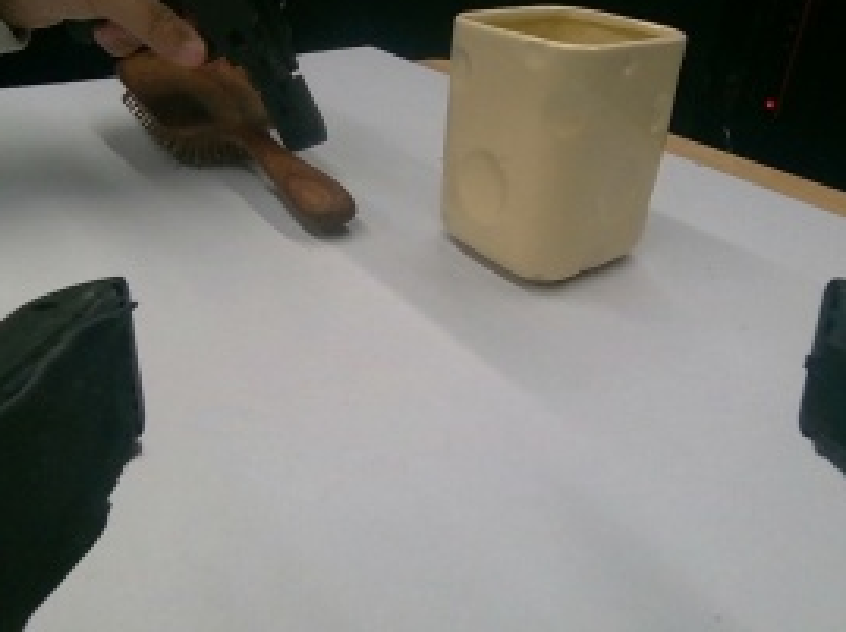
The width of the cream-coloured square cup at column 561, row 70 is 10 centimeters.
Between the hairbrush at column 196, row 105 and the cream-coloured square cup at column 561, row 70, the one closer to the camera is the cream-coloured square cup.
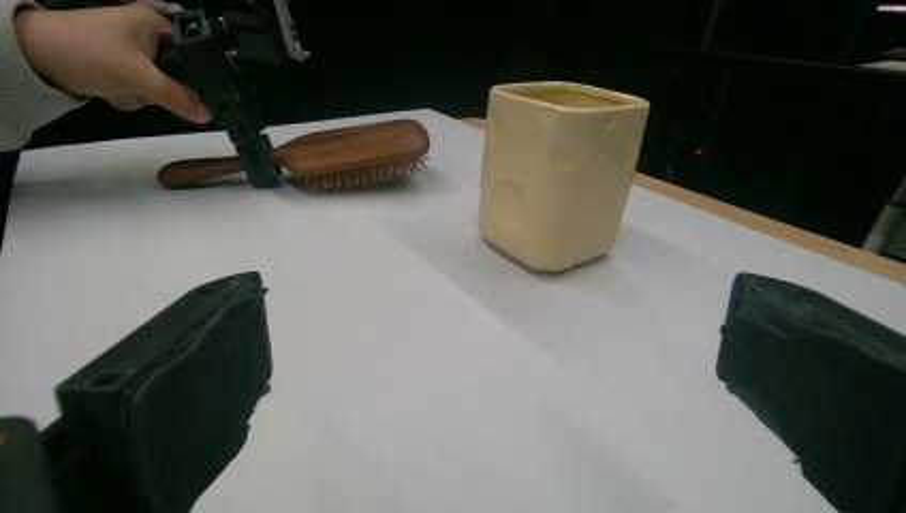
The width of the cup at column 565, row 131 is 10 centimeters.
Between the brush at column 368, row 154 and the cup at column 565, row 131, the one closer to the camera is the cup.
